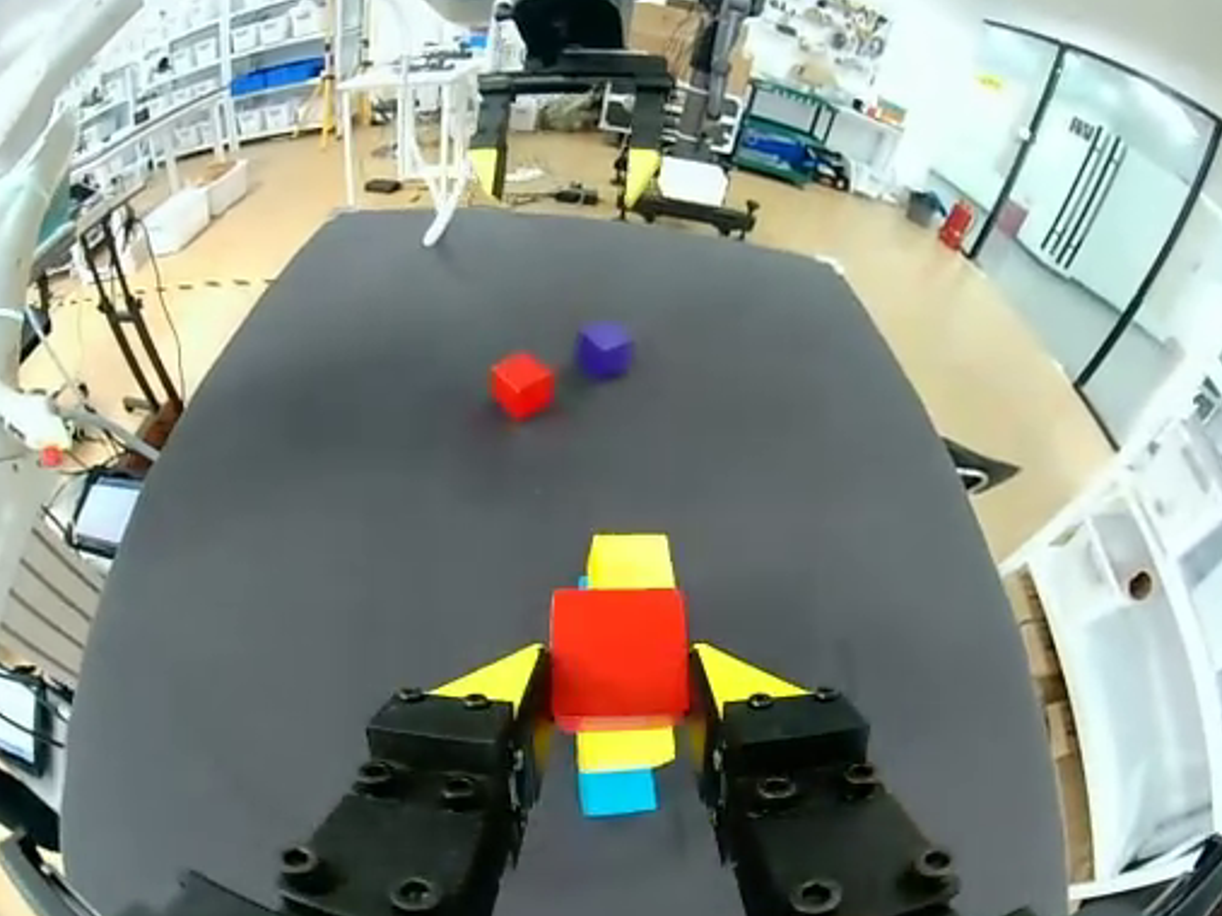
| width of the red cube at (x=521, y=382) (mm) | 44 |
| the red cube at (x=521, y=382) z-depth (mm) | 335 |
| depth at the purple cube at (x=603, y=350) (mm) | 373 |
